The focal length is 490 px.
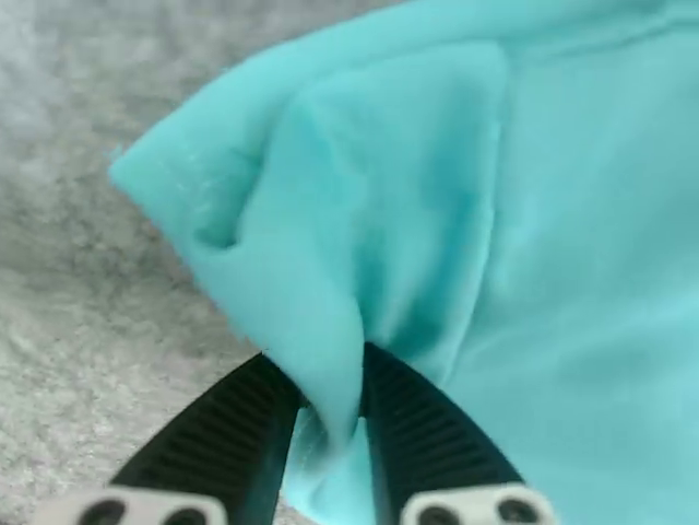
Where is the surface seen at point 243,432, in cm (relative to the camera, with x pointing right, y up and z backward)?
(-2.2, -3.2, -9.2)

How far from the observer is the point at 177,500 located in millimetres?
72

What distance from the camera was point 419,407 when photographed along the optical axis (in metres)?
0.10

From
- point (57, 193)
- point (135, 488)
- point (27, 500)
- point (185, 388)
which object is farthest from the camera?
point (27, 500)

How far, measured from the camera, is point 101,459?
155 mm

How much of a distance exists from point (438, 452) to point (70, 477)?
138 millimetres

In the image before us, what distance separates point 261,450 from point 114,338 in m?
0.06

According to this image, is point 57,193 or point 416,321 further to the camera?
point 416,321

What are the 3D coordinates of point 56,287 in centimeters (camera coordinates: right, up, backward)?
(-7.1, -0.6, -11.5)

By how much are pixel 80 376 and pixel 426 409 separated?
9.4cm

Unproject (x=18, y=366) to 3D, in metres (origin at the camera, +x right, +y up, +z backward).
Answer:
(-0.092, -0.028, -0.133)

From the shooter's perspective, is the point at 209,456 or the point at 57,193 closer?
the point at 209,456

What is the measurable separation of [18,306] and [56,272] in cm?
1.8

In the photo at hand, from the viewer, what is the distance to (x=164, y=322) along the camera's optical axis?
119 millimetres

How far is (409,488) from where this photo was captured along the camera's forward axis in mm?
81

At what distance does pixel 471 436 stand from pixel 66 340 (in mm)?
101

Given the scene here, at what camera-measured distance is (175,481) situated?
8.0 centimetres

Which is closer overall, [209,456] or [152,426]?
[209,456]

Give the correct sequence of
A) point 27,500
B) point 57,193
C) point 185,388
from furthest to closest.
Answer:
point 27,500, point 185,388, point 57,193

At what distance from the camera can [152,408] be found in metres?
0.14

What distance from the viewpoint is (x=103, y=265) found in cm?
11.4

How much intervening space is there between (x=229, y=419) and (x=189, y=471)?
0.01 metres

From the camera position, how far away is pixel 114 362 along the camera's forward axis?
128 mm
